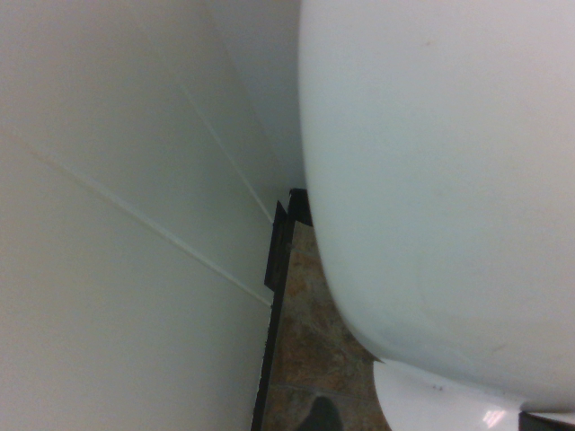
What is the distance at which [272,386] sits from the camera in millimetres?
785

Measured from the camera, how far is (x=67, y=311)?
0.30 metres

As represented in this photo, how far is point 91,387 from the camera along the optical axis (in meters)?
0.34

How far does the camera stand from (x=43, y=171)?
0.28 metres

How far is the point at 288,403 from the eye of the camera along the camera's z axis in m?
0.78

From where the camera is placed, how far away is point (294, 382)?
78.5 cm

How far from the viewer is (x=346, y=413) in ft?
2.52

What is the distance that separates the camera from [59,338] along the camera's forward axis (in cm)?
30.0

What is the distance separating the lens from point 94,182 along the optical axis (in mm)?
319
